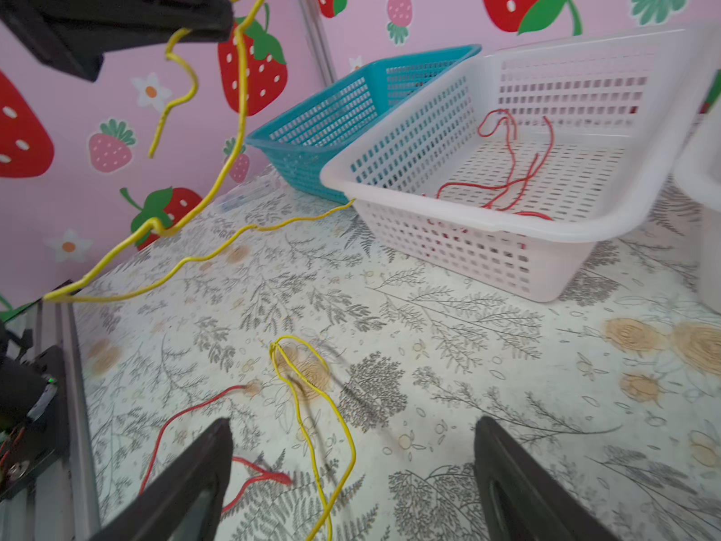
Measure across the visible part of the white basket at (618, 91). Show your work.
Actual span: about 35.0 cm
Opposite edges: (413, 255), (669, 29)
Span in the image = sqrt((669 - 413)^2 + (255 - 29)^2) = 341 px
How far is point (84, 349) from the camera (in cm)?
41.3
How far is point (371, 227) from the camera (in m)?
0.35
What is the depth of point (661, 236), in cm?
26.6
